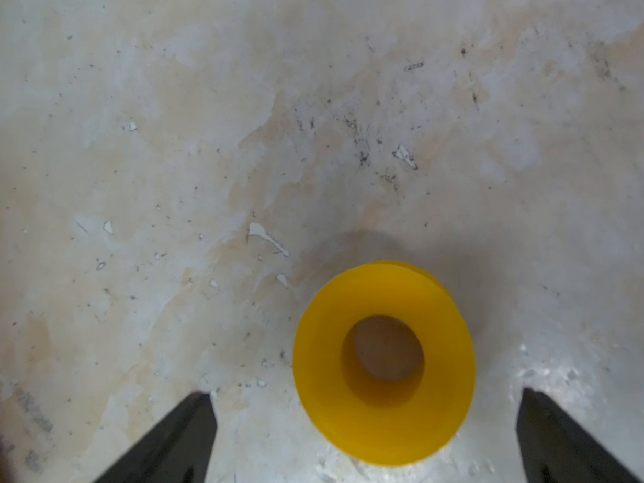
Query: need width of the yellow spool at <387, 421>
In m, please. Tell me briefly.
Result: My estimate is 0.057 m.
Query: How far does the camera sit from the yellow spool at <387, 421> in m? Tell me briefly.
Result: About 0.109 m from the camera.
